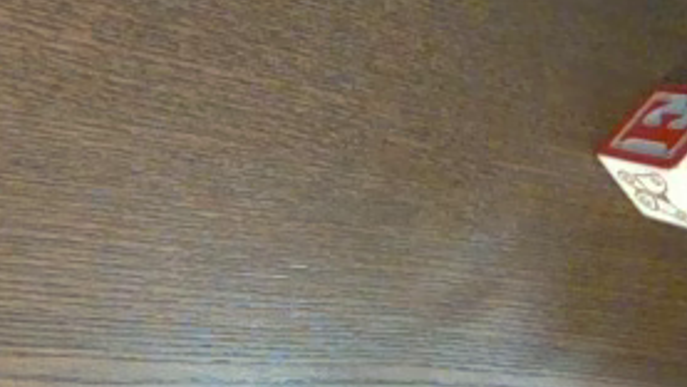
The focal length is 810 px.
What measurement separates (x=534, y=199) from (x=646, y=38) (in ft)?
0.199

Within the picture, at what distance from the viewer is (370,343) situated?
25.1 centimetres

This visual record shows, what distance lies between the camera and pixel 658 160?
25.4 centimetres

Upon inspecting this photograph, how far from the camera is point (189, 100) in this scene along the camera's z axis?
21.0cm

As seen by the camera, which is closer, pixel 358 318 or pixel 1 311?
pixel 1 311

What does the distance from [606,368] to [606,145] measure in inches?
3.09

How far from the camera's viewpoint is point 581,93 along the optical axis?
267mm

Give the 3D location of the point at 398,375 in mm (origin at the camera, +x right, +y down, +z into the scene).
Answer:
(16, 57, 258)

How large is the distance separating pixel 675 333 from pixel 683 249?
0.031 m

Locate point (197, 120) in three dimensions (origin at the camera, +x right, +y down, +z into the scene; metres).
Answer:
(-0.039, -0.019, 0.212)

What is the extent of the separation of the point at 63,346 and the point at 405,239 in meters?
0.105

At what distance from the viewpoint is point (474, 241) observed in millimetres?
260

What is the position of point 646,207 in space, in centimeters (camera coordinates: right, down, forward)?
(9.3, 0.5, 28.0)

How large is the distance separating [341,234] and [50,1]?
10.5cm

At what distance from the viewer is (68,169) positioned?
199 mm

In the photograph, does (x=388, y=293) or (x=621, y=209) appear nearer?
(x=388, y=293)

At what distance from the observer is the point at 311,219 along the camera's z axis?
234mm

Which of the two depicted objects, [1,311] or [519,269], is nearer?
[1,311]

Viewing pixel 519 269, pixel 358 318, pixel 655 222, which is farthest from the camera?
pixel 655 222

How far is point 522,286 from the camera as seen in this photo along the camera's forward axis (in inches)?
10.71

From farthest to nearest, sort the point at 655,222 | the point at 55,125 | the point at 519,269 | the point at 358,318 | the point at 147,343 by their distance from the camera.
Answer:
1. the point at 655,222
2. the point at 519,269
3. the point at 358,318
4. the point at 147,343
5. the point at 55,125

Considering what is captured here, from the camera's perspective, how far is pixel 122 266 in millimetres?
211

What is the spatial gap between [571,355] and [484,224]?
0.200 feet
